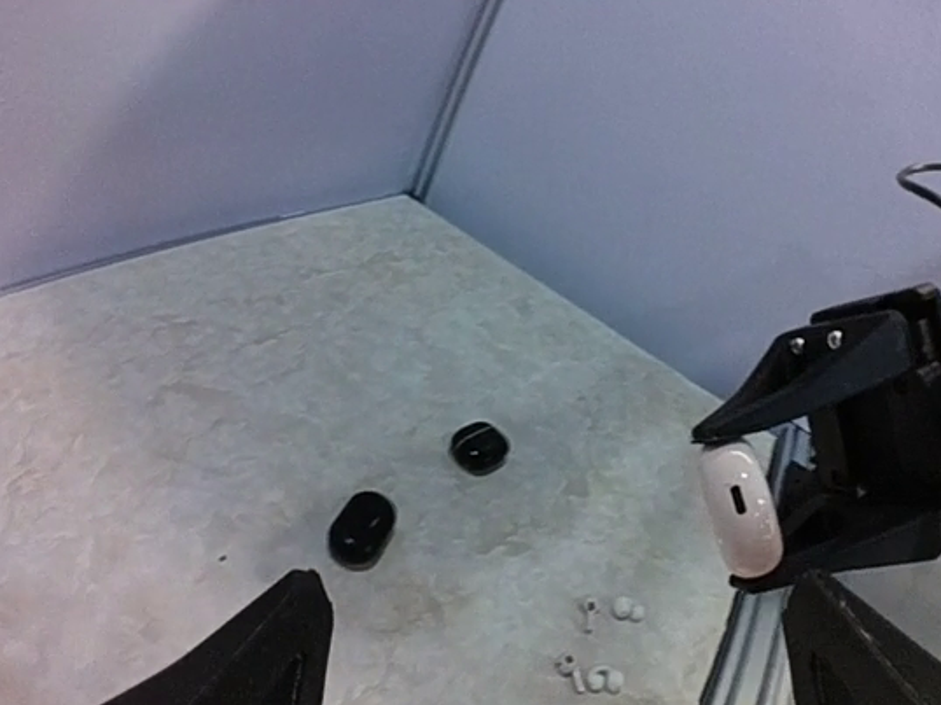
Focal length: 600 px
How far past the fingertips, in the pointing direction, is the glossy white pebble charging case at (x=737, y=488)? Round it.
Roughly 0.06 m
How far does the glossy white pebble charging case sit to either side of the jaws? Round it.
Right: 0.05 m
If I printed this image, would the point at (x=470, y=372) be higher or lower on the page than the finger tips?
Higher
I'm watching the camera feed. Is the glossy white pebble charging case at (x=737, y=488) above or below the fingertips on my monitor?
Above
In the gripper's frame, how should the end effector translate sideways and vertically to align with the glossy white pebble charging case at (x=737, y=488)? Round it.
Right: 0.05 m and down: 0.03 m
